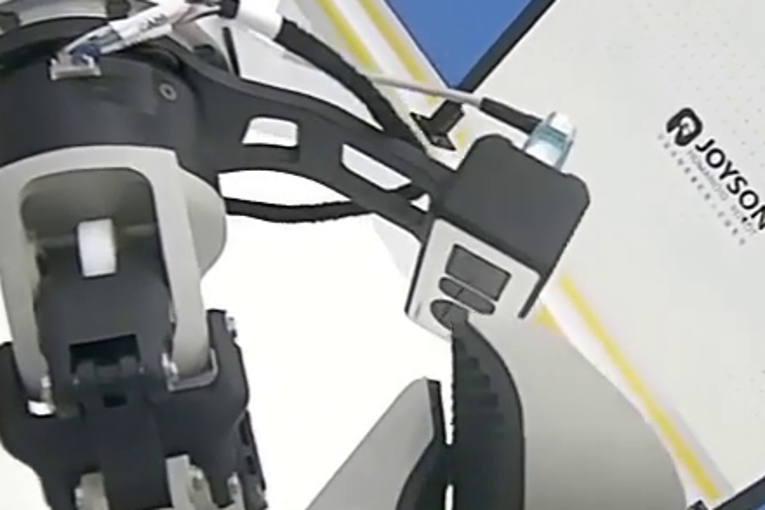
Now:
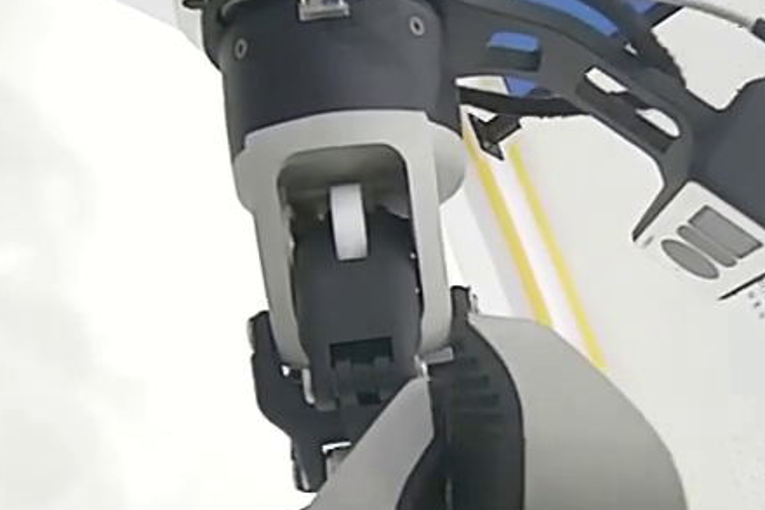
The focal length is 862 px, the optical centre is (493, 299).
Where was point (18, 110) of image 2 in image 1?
out of view
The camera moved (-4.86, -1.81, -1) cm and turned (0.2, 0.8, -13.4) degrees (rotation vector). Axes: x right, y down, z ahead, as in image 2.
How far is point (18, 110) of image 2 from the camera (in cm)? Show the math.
Same point in image 1: out of view, so can't triangulate
Depth ~ 39.3 cm
